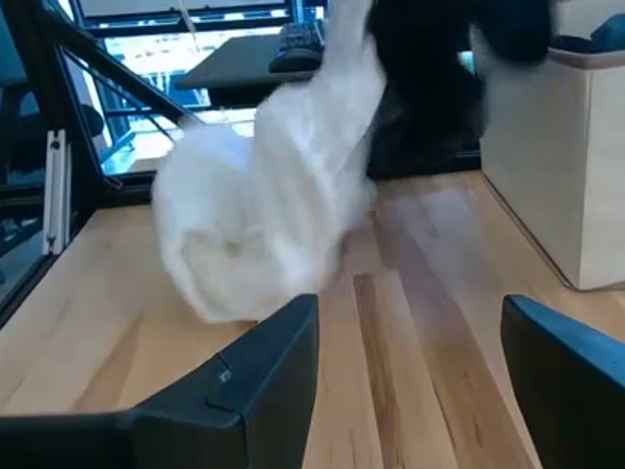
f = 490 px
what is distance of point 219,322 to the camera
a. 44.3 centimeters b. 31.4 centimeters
a
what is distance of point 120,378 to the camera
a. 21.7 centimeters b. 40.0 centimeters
b
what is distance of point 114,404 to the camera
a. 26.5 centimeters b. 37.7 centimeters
b
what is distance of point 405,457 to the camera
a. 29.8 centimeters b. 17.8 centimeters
a
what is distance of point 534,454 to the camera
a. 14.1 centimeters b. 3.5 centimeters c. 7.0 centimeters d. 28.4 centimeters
d
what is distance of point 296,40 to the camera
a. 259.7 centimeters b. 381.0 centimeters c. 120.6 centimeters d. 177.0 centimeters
c
